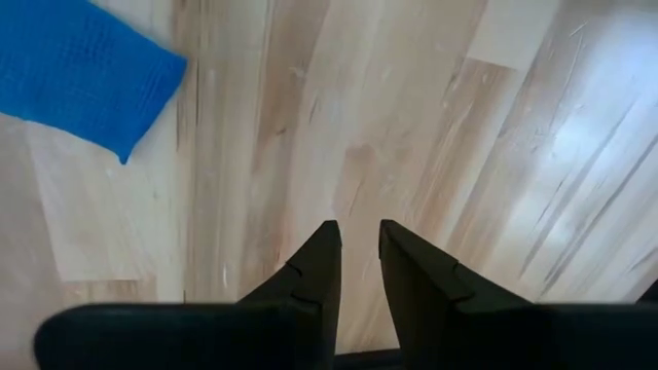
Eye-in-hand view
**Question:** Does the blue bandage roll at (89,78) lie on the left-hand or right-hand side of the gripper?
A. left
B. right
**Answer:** A

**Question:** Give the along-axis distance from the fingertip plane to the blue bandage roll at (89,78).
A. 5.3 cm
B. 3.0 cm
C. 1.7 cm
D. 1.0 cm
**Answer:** B

